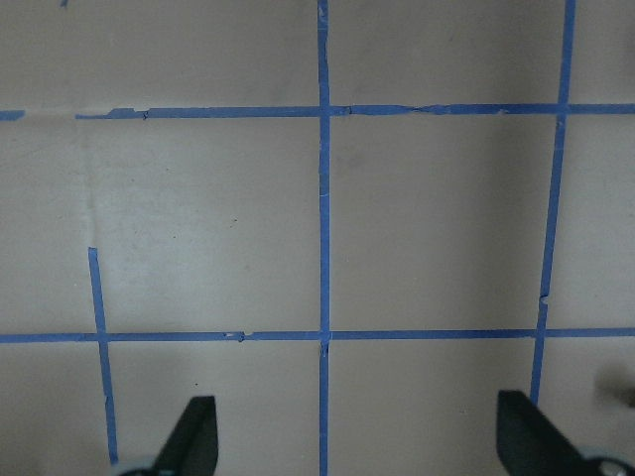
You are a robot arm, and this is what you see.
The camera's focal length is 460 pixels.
Q1. Pixel x=245, y=73 and pixel x=191, y=454: which one is nearer to the camera?
A1. pixel x=191, y=454

Q2. What's the length of the vector from pixel x=257, y=183 to pixel x=245, y=73?
A2. around 109 millimetres

Q3. Depth estimate for pixel x=424, y=114, please.
A3. around 465 millimetres

Q4. Range to pixel x=474, y=164?
A4. around 476 millimetres

Q5. From where this photo was taken, how far away is pixel x=73, y=361?
A5. around 519 millimetres

Q6. what is distance of pixel x=257, y=183 to the camera
A6. around 479 millimetres

Q7. Pixel x=231, y=402 is how far from the camera?
A7. around 530 millimetres

